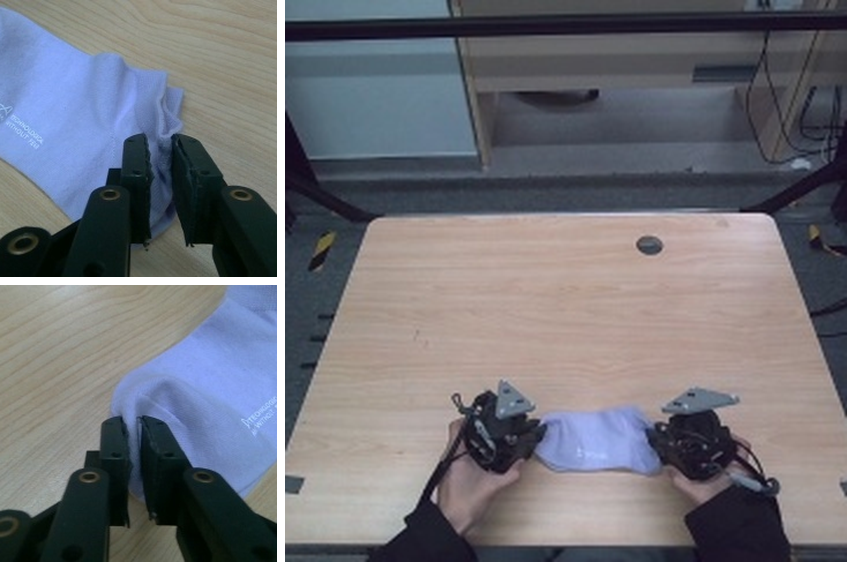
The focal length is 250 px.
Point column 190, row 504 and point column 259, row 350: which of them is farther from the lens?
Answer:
point column 259, row 350
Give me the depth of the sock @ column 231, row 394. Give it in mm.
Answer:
140 mm
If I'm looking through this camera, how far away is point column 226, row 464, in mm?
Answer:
113 mm
